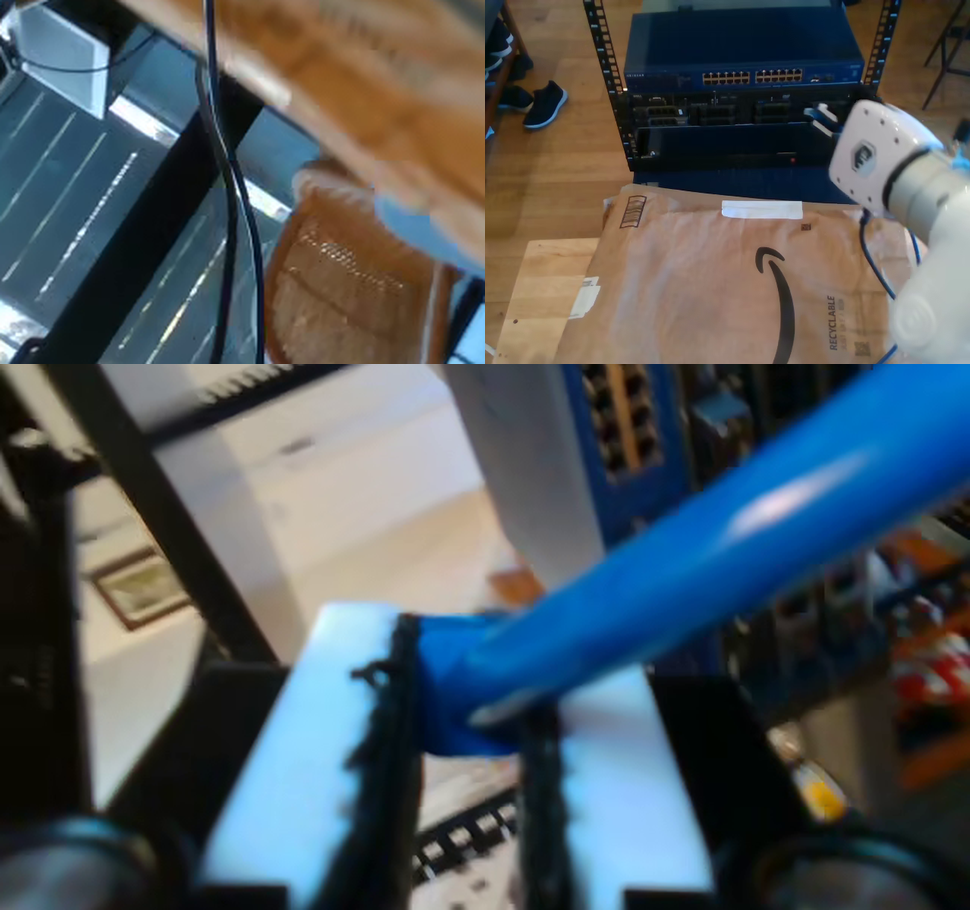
measured depth of the point at (154, 217): 2.8 m
measured depth of the point at (138, 357): 3.7 m
depth at the point at (66, 47): 2.1 m
camera range to the point at (68, 359): 2.6 m
the point at (392, 256) distance to camera: 2.7 m
camera-to-point at (21, 230) distance: 3.5 m
lens-to-point at (50, 247) distance: 3.6 m
